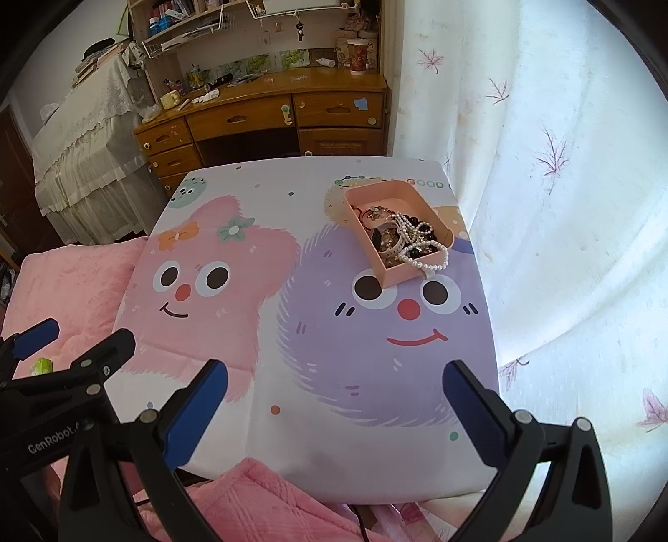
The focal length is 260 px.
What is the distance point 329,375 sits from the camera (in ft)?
1.027

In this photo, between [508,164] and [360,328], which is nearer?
[508,164]

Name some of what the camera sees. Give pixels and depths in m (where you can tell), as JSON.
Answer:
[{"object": "white pearl string", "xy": [430, 261]}, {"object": "pink open box", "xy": [362, 197], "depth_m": 0.440}, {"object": "table", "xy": [292, 433], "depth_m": 0.277}]

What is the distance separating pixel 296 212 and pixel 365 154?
675 mm

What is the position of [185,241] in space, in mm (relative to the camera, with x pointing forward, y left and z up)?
(444, 298, 92)

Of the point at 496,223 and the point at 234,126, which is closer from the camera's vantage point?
the point at 496,223

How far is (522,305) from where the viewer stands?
25.1 centimetres

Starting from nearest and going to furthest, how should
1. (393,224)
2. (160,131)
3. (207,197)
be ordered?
(393,224)
(207,197)
(160,131)

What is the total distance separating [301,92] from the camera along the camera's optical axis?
0.725m

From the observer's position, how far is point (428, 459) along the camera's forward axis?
0.250 meters

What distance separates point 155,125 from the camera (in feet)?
2.544

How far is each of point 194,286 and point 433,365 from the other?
1.289 feet

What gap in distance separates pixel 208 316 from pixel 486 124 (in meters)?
0.558

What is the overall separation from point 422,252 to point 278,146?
0.949m

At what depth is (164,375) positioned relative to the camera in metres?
0.314

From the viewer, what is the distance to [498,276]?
313 mm

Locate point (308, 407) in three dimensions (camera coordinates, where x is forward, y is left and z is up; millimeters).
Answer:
(294, 33, -151)

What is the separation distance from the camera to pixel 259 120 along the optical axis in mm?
830
